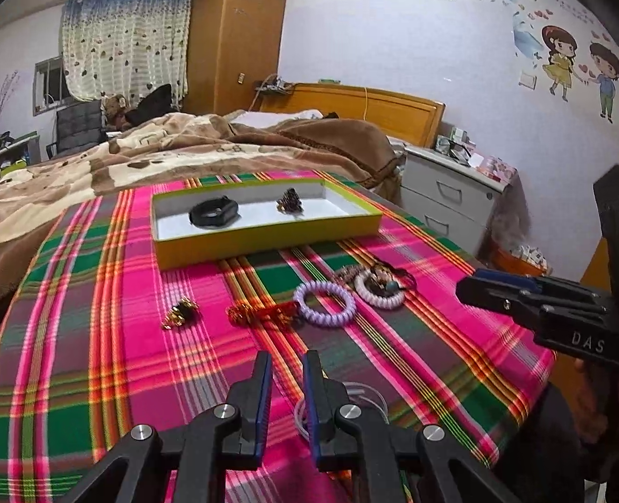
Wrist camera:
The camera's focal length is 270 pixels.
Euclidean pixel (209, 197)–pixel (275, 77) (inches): 83.1
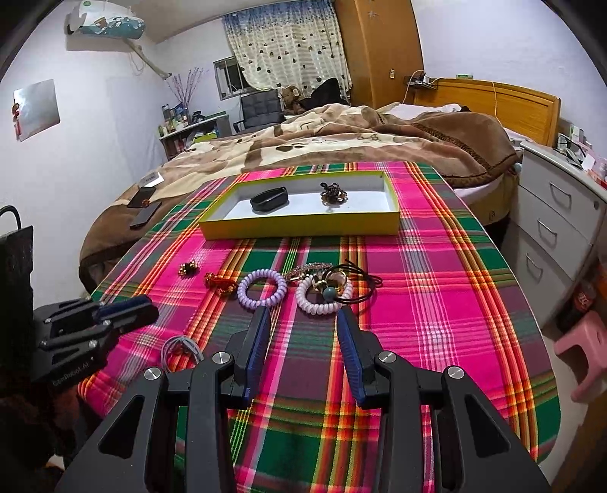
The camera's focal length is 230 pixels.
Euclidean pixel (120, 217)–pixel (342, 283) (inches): 32.4
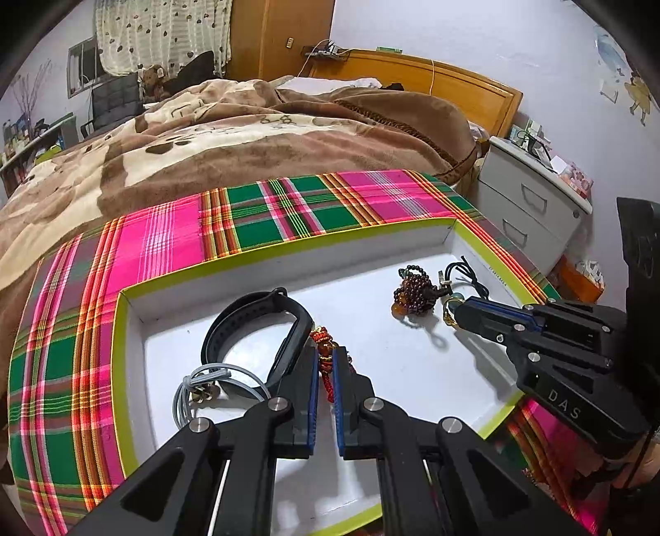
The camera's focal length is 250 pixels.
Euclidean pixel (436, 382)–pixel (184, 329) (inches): 6.5
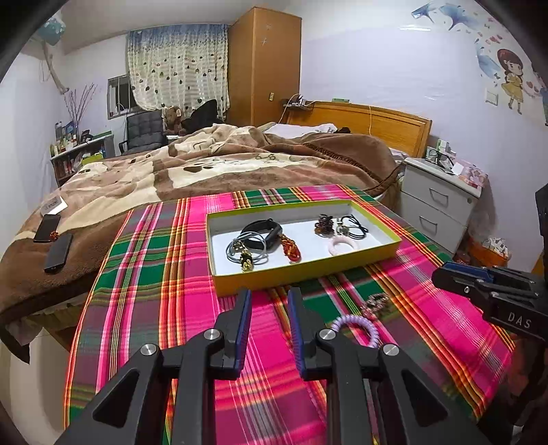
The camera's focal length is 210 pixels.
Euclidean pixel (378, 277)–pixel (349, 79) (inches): 70.8
